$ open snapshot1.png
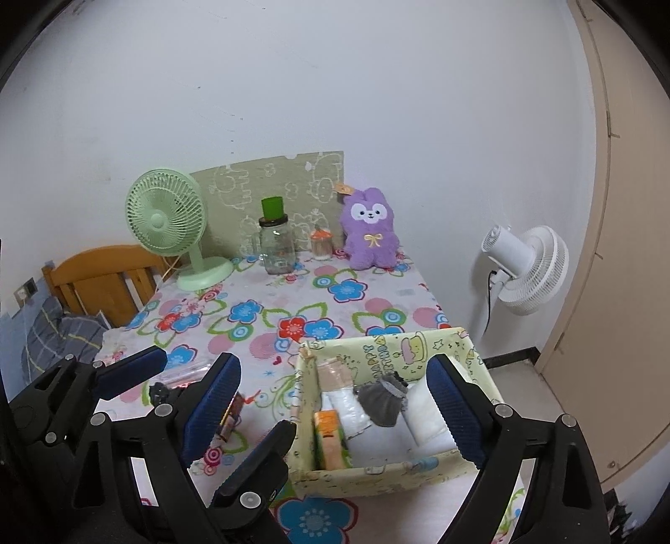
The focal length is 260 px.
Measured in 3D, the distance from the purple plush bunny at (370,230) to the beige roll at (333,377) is 0.417m.
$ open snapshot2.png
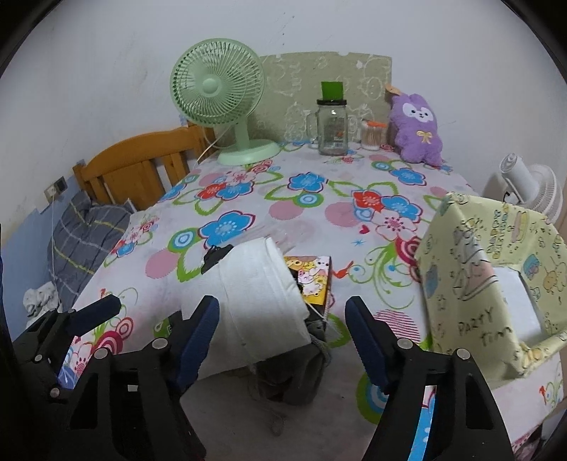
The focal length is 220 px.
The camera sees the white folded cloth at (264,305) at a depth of 0.115m.
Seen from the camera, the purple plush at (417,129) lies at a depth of 0.403m.
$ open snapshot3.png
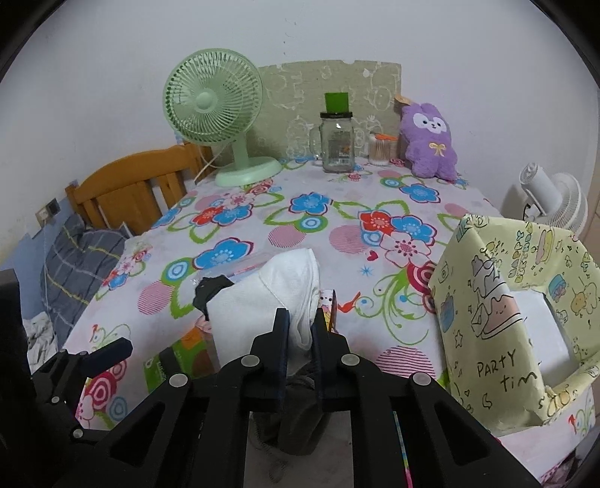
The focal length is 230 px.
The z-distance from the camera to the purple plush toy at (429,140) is 0.415m.
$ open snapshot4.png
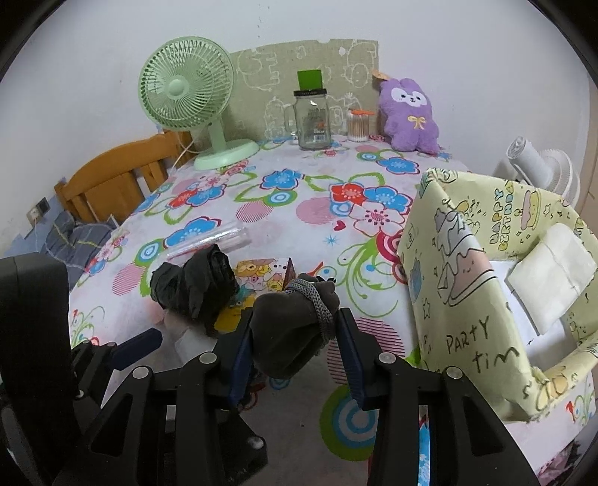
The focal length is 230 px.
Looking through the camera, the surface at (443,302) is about 0.103m away.
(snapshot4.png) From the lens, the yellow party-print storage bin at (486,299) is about 0.066m away.
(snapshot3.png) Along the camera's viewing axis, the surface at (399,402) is 0.062m out.
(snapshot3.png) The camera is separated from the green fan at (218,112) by 0.353m.
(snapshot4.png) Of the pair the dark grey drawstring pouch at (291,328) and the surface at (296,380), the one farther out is the surface at (296,380).
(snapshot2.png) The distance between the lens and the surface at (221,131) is 0.630m.
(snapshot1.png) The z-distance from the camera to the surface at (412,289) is 0.537m.
